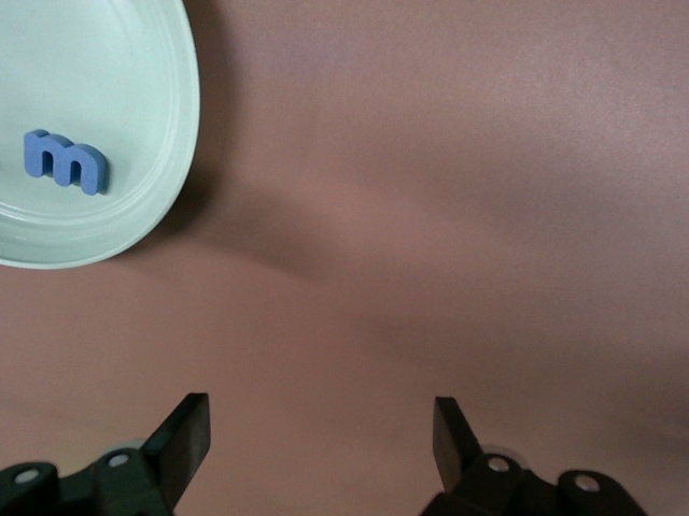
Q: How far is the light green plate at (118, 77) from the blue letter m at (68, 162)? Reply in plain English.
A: The 3D distance between the light green plate at (118, 77) and the blue letter m at (68, 162) comes to 2.0 inches.
